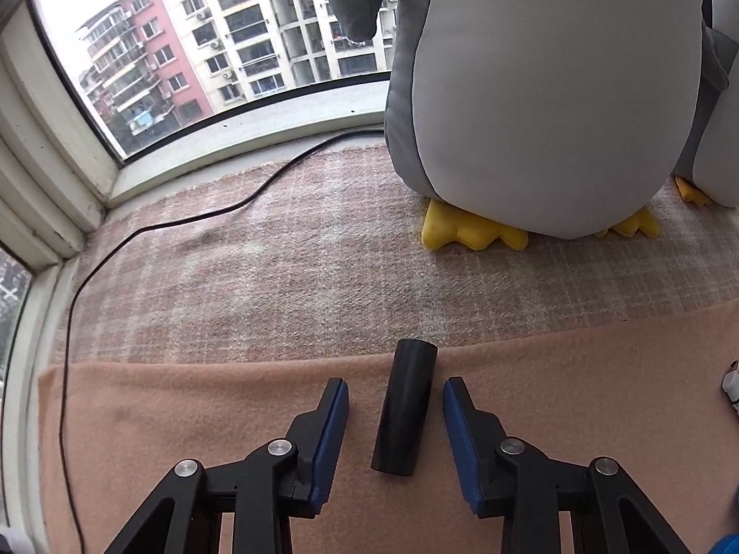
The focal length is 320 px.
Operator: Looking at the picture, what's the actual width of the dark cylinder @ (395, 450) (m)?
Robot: 0.016 metres
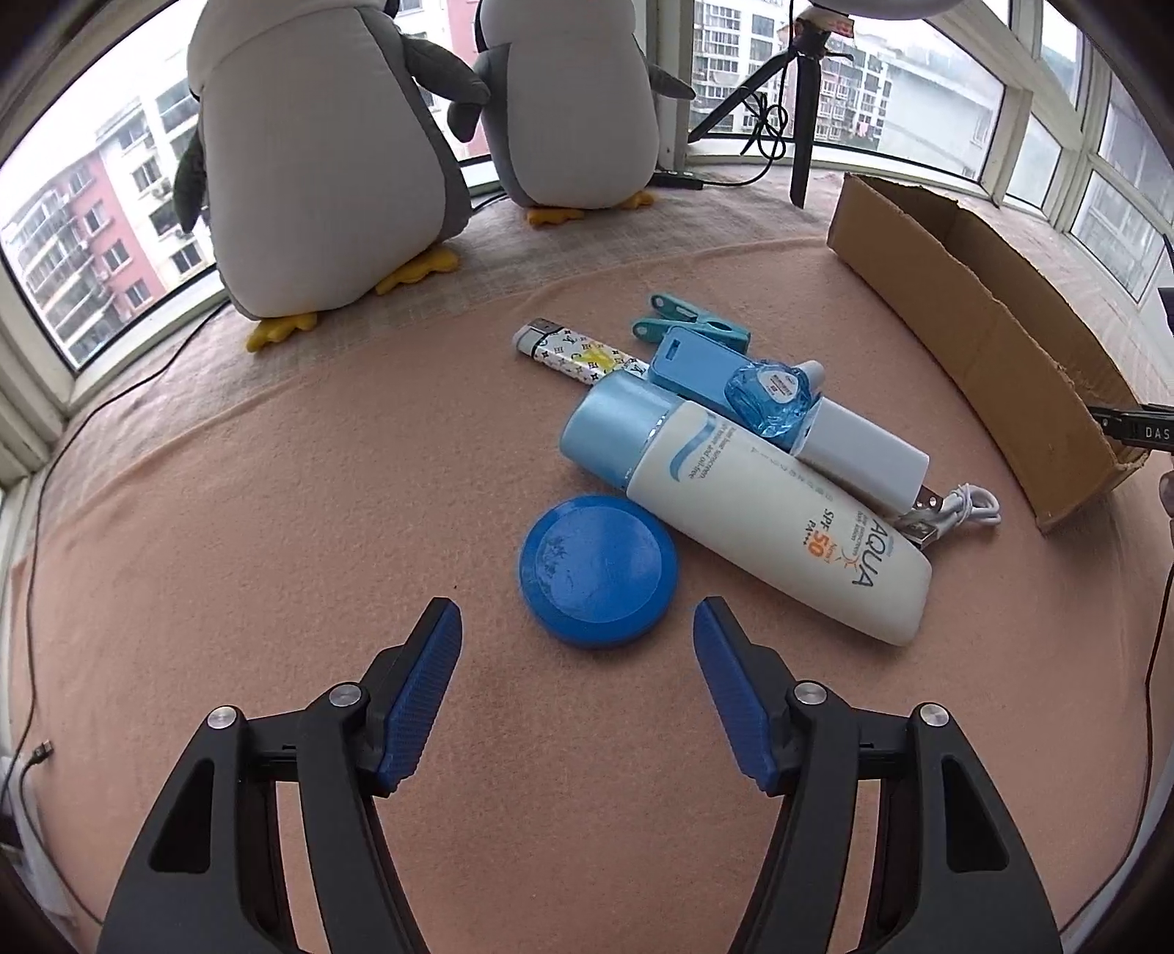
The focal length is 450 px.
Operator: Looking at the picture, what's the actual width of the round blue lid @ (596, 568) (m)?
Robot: 0.046 metres
